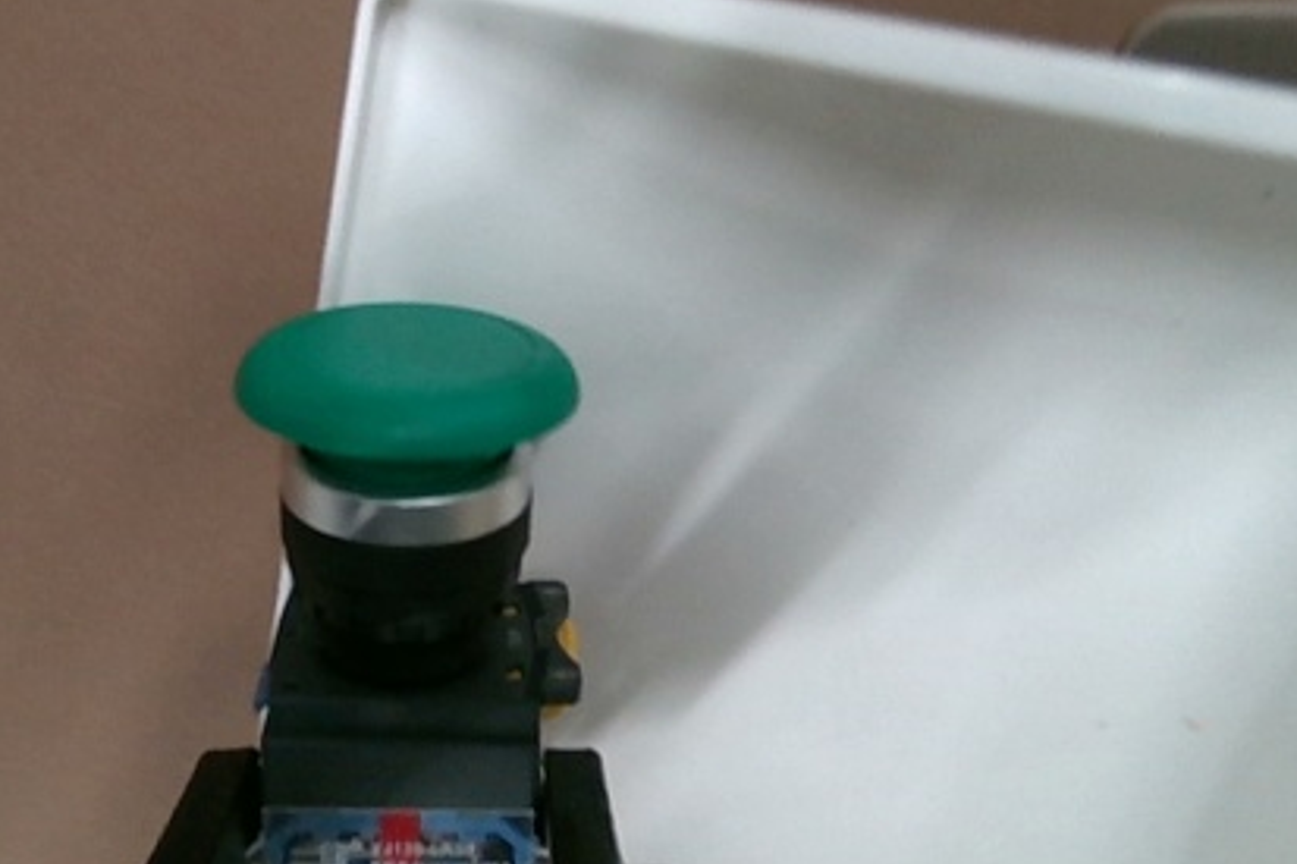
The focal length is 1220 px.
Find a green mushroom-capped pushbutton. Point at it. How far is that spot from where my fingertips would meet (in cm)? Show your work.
Where the fingertips would meet: pixel (398, 815), depth ≈ 16.4 cm
Green mushroom-capped pushbutton: pixel (403, 400), depth ≈ 13.0 cm
Forward = object depth − fingertip depth = 13.0 − 16.4 = -3.4 cm
Right of the fingertips ≈ 0.3 cm
Down from the fingertips ≈ -5.7 cm
Distance = √(forward² + right² + down²) = √((-3.4)² + 0.3² + (-5.7)²) = 6.6 cm
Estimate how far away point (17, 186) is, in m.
0.243
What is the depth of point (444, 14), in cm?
22.8
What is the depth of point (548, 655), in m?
0.154
